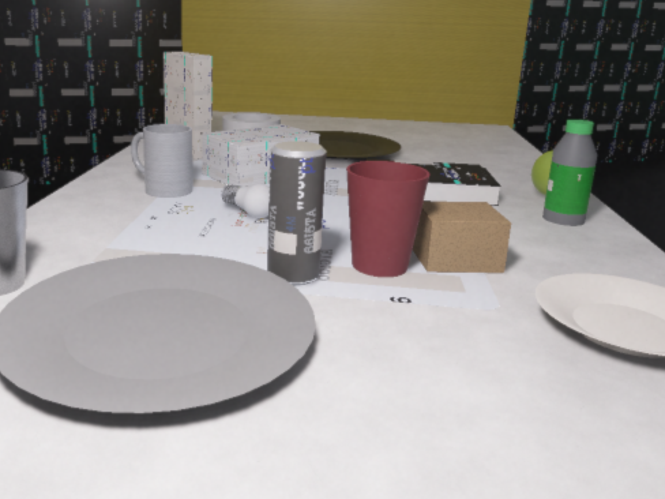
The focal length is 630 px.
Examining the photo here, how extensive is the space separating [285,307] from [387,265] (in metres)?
0.141

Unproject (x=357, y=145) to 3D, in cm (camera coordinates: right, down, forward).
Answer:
(4.8, -20.2, 121.0)

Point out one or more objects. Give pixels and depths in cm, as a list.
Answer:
- plate [151,333]: 50.4 cm
- bottle [571,176]: 81.7 cm
- mug [165,160]: 82.8 cm

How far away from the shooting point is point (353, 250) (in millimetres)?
657

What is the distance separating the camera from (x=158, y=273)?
0.596 m

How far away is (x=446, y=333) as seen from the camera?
0.553 meters

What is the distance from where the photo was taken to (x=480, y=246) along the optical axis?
0.665m

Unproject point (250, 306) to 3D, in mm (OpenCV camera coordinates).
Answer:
(-73, 50, 555)

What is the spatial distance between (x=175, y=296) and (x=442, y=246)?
27.5 centimetres

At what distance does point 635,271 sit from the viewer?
27.95 inches

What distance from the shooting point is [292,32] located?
4.731 feet

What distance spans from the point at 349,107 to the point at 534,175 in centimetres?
65.9

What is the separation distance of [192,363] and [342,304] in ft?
0.548

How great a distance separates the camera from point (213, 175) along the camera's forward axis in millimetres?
946

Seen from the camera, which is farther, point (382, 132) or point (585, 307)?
point (382, 132)

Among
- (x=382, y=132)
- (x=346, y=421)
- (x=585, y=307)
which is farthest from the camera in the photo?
(x=382, y=132)

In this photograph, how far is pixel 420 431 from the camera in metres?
0.429

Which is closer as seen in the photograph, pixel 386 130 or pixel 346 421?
pixel 346 421
